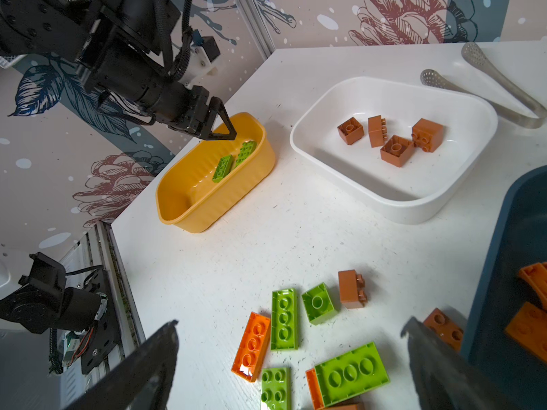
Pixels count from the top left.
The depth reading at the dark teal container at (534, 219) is 20 cm.
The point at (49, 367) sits 47 cm from the camera.
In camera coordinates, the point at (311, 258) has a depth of 32 cm.
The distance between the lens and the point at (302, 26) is 63 cm.
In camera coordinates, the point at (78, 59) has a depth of 26 cm.
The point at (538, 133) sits 25 cm from the camera.
